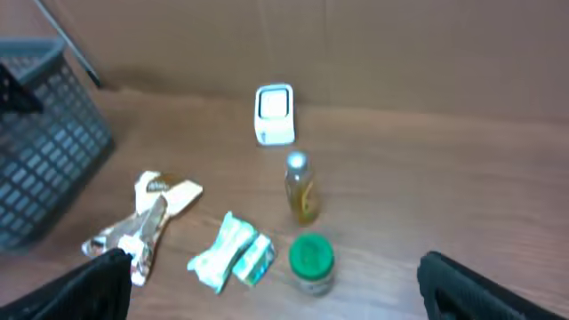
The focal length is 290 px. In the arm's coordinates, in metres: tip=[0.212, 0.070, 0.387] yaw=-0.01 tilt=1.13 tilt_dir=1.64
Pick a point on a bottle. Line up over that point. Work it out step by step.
Bottle: pixel (303, 201)
Spot straight below the gripper: below the image
Error right in the image: about -0.016 m
Error up in the image: about 0.218 m
Image right, in the arm's axes = (cos(yaw), sin(yaw)) = (cos(-0.01), sin(-0.01)) = (1.000, -0.010)
Image up, in the arm's axes = (-sin(yaw), cos(yaw)) = (0.010, 1.000)
Move = error right * image right + error up * image up = -0.016 * (1.000, -0.010) + 0.218 * (0.010, 1.000) = (-0.014, 0.218) m
Target = tip + move = (0.212, 0.070) + (-0.014, 0.218) = (0.198, 0.288) m
Length of the move = sqrt((-0.014)^2 + 0.218^2) = 0.218 m
Lined up to begin with (within 0.02 m)? 0.218 >= 0.02, so no
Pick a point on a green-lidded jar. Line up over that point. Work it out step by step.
Green-lidded jar: pixel (311, 252)
Spot straight below the gripper: below the image
Error right in the image: about -0.008 m
Error up in the image: about 0.130 m
Image right, in the arm's axes = (cos(yaw), sin(yaw)) = (cos(-0.01), sin(-0.01)) = (1.000, -0.010)
Image up, in the arm's axes = (-sin(yaw), cos(yaw)) = (0.010, 1.000)
Move = error right * image right + error up * image up = -0.008 * (1.000, -0.010) + 0.130 * (0.010, 1.000) = (-0.007, 0.130) m
Target = tip + move = (0.212, 0.070) + (-0.007, 0.130) = (0.205, 0.200) m
Length of the move = sqrt((-0.007)^2 + 0.130^2) = 0.130 m
Lined up to begin with (within 0.02 m)? 0.130 >= 0.02, so no
